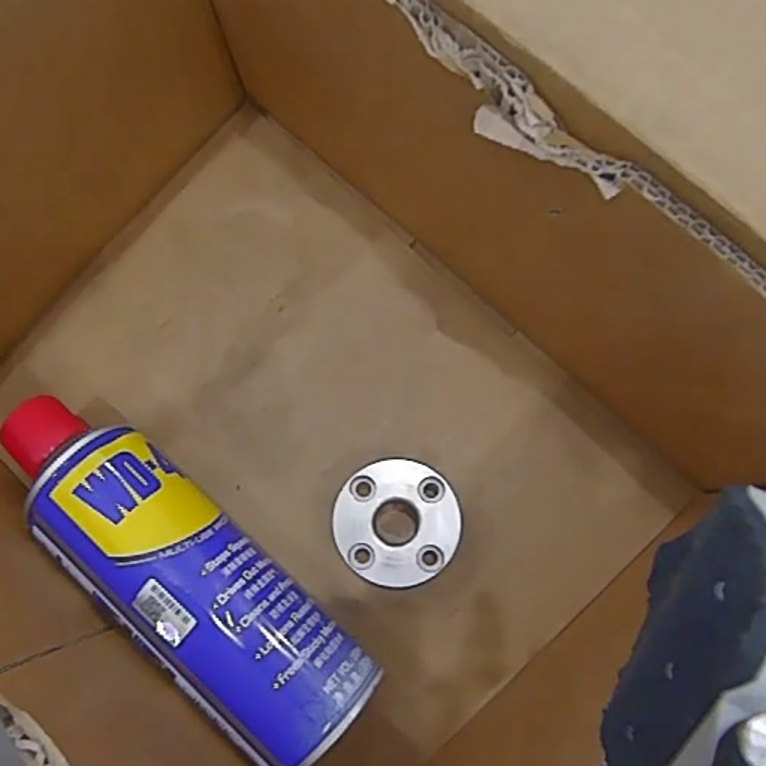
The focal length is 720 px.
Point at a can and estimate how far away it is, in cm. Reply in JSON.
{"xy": [201, 597], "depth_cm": 28.1}
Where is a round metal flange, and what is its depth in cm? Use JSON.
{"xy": [394, 515], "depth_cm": 32.4}
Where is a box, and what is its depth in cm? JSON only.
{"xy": [614, 120], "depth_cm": 17.9}
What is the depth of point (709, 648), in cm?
8.4
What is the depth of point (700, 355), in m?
0.228
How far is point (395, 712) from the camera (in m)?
0.331
